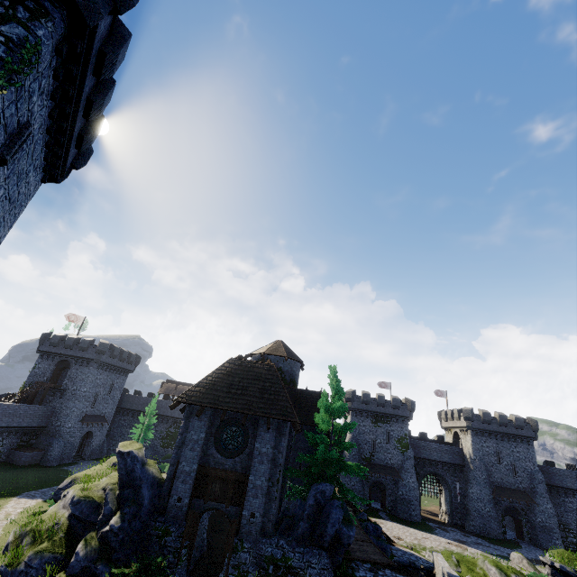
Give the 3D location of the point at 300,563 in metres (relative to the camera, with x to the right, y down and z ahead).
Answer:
(0.55, 12.53, 13.12)

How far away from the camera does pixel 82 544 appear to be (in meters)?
12.5

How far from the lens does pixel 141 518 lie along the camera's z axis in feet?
45.7

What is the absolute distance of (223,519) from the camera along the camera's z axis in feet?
69.6

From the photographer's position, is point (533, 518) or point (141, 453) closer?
point (141, 453)

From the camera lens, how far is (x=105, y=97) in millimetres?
12750

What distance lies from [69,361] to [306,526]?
47.0 m

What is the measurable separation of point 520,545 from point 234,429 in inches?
2129

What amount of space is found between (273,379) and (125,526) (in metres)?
9.65

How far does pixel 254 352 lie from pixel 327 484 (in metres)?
17.6

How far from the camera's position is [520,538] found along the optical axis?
42.8 metres

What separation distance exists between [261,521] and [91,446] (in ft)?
151

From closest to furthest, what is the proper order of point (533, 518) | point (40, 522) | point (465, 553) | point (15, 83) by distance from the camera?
1. point (15, 83)
2. point (40, 522)
3. point (465, 553)
4. point (533, 518)

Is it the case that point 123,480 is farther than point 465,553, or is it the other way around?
point 465,553

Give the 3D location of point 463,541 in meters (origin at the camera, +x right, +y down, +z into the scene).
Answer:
(22.41, 32.32, 36.88)

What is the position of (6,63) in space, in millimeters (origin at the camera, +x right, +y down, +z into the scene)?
(-6824, -5449, 6988)

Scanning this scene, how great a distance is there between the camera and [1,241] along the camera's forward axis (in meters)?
13.1

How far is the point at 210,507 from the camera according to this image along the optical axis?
14.6m

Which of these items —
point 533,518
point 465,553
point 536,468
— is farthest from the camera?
point 536,468

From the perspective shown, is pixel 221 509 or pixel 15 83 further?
pixel 221 509

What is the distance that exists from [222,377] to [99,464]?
1444cm

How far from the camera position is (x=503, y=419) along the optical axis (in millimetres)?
48031

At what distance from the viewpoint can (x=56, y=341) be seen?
45.9m
